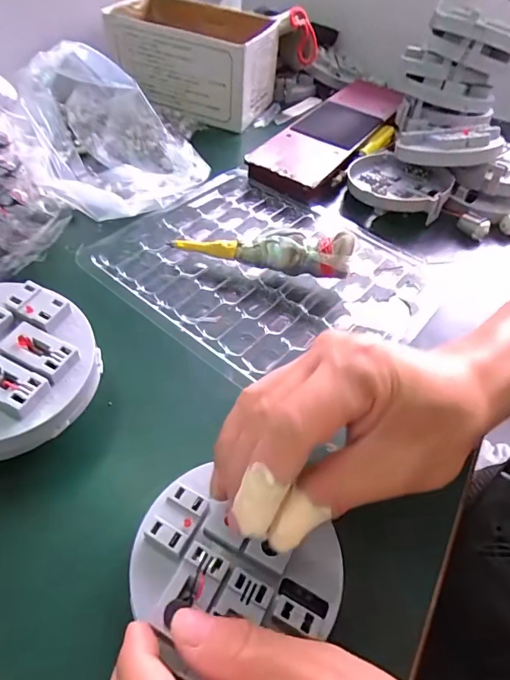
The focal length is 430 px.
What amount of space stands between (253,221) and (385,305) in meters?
0.147

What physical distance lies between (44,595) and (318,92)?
651mm

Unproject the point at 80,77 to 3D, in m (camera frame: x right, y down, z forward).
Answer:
(-0.177, -0.267, 0.436)

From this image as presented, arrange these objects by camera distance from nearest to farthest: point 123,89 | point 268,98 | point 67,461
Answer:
point 67,461, point 123,89, point 268,98

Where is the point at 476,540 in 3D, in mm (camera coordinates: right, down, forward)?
(138, 125, 267)

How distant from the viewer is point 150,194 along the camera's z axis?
41.0 cm

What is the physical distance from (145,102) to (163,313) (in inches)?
11.21

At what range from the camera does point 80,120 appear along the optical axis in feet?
1.559

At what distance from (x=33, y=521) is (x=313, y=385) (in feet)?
0.580

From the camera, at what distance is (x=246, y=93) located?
0.531 meters

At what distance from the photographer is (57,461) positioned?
25.7cm

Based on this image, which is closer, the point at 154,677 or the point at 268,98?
the point at 154,677

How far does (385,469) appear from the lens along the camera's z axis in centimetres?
18.9

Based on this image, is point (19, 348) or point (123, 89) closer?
point (19, 348)

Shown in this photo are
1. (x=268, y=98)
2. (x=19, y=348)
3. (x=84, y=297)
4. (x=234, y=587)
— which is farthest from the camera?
(x=268, y=98)

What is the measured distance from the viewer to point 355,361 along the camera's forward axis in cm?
18.1

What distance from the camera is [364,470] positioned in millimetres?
188

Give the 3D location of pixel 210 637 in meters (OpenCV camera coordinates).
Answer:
(-0.017, 0.117, 0.168)

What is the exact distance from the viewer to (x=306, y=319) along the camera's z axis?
33.2 centimetres

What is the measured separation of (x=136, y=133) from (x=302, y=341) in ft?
1.063

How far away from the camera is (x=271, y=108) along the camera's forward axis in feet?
1.912

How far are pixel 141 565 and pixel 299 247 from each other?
24.3 centimetres

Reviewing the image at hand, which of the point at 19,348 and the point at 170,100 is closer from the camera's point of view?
the point at 19,348
